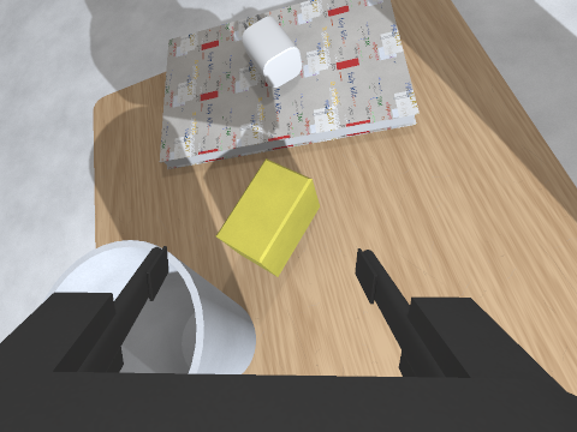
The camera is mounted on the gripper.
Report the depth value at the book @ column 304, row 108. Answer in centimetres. about 26.5cm
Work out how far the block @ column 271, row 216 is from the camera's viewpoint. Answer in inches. about 7.9in
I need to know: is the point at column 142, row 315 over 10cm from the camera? yes
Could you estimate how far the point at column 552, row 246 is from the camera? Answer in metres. about 0.215m
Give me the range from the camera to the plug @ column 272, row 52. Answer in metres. about 0.252m
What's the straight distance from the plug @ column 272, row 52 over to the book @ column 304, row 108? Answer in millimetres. about 47mm
